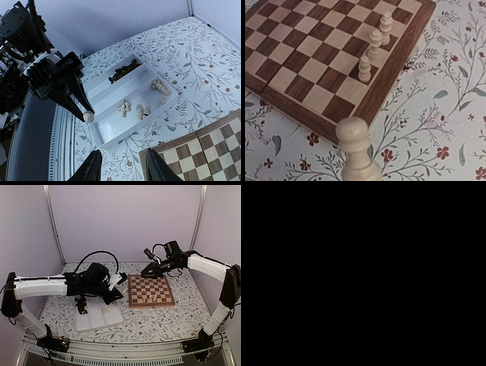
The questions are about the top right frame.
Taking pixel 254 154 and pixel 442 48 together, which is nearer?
pixel 254 154

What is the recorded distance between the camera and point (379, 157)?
0.873 feet

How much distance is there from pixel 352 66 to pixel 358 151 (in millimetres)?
231

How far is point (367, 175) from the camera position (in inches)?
2.83

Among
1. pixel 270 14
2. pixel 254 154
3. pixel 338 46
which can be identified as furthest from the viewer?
pixel 270 14

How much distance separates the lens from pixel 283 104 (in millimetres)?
267

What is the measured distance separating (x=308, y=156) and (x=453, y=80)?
0.233 m

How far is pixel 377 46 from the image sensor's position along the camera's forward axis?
10.85 inches

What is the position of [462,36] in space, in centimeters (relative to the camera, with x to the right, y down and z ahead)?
(16.9, -9.5, 35.7)

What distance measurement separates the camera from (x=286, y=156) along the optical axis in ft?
0.863

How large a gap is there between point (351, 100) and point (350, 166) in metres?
0.201

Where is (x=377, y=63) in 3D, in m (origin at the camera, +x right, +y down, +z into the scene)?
(0.016, -0.037, 0.297)

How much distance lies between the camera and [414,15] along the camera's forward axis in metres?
0.339

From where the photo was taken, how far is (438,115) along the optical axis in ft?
0.958

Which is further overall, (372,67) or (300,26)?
(300,26)

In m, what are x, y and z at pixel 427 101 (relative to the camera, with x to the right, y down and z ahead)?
(0.086, 0.015, 0.301)

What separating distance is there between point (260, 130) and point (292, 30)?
0.154 metres

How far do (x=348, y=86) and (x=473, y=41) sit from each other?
0.239 metres

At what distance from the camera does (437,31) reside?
359 millimetres

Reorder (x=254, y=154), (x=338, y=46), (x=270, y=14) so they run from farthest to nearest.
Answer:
1. (x=270, y=14)
2. (x=338, y=46)
3. (x=254, y=154)

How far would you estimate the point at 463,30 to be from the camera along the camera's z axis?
36.4cm

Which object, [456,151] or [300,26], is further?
[300,26]

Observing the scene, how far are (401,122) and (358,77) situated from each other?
8.1 centimetres
